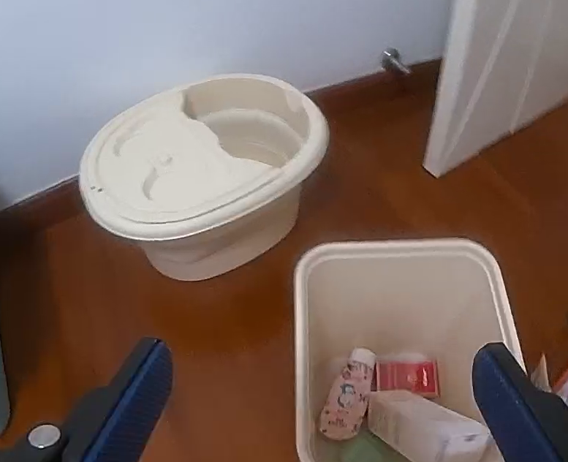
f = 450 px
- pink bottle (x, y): (348, 393)
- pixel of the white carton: (425, 430)
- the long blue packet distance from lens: Not visible
